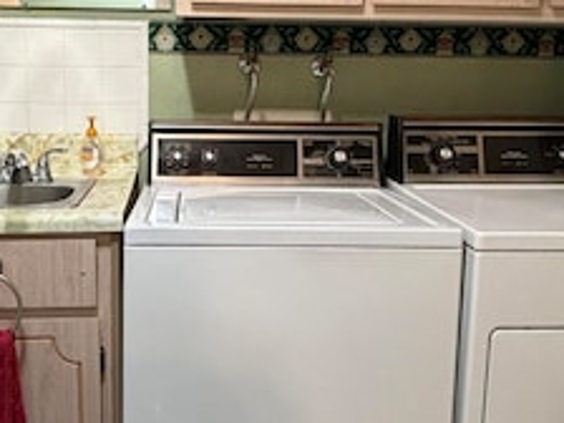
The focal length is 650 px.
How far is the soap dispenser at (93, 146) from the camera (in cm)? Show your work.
Opposite edges: (87, 116), (93, 178)
Physical span: about 19.7 cm
Span in pixels = sqrt((93 - 87)^2 + (178 - 116)^2) = 62 px
Distance from the camera = focal length * physical span / span in pixels = 650 * 19.7 / 62 = 206.5 cm
